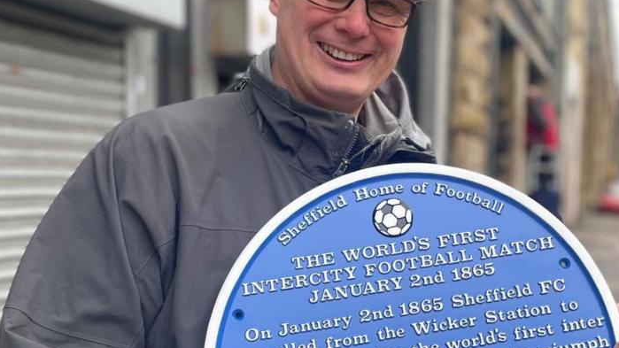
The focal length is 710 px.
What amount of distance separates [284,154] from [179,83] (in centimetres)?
317

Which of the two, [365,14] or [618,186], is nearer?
[365,14]

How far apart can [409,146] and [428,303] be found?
38cm

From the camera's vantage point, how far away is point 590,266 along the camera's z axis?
5.00 ft

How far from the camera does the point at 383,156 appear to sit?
164 centimetres

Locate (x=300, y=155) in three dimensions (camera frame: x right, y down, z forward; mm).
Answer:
(-18, -42, 1601)

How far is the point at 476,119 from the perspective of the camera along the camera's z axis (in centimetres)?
803

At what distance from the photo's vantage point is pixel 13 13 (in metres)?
3.48

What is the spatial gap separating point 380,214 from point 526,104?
11.1m

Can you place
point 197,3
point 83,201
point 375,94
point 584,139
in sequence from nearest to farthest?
1. point 83,201
2. point 375,94
3. point 197,3
4. point 584,139

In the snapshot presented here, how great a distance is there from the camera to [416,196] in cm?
155

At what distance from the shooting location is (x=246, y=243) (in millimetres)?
1504

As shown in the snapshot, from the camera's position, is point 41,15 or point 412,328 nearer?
point 412,328

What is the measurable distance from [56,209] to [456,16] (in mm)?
6691

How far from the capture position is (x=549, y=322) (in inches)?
59.0

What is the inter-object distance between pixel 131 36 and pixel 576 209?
20425 millimetres

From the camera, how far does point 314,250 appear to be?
59.7 inches

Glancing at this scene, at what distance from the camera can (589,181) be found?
28.5 metres

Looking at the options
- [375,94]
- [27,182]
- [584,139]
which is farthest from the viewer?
[584,139]

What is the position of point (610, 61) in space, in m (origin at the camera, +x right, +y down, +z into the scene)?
(19.28, -7.23, 43.89)

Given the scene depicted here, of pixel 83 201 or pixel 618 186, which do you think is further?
pixel 618 186

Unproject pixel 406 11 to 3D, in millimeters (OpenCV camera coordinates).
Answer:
(230, -381, 1658)

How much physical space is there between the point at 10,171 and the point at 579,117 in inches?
872
